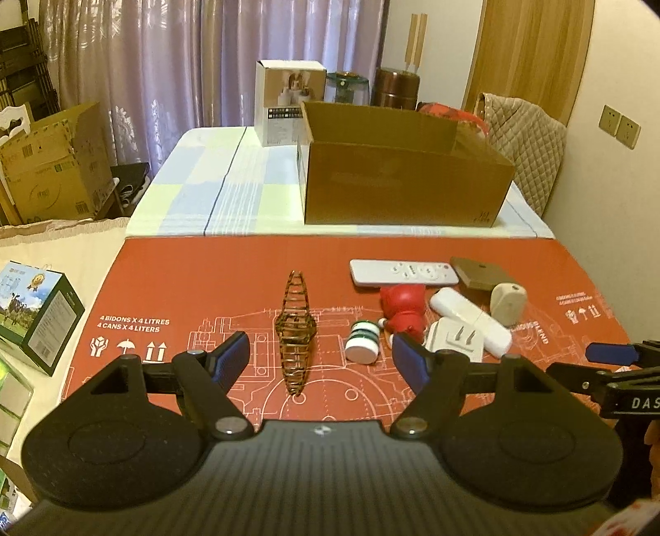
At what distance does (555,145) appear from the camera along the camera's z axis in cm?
75.3

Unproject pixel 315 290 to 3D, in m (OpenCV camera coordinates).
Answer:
(-0.007, 0.033, 0.350)

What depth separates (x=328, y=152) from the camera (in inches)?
14.31

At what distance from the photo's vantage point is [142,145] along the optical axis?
1.420 meters

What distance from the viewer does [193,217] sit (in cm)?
42.7

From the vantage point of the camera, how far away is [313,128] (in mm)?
537

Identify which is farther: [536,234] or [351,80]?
[351,80]

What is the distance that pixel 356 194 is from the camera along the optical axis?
41.0 cm

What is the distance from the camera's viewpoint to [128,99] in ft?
3.949

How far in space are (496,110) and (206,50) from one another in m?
1.228

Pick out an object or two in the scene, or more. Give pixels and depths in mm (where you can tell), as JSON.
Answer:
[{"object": "brown wire spindle", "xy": [295, 331]}, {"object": "red printed cardboard sheet", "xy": [206, 288], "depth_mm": 336}, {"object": "red figurine", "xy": [401, 305], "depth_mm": 299}, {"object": "checked tablecloth", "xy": [230, 177], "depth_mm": 524}, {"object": "green-and-white roll", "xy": [363, 339], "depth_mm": 271}, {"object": "white carton", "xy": [285, 103], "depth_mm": 576}]

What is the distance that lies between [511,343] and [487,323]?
0.047m

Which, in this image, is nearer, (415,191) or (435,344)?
(435,344)

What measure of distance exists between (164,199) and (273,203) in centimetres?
18.6

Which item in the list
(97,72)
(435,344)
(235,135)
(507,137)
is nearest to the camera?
(435,344)

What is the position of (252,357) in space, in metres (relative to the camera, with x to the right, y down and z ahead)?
(-0.066, 0.091, 0.278)

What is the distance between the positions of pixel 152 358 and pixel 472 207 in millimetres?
487

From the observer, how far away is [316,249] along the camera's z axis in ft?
1.330
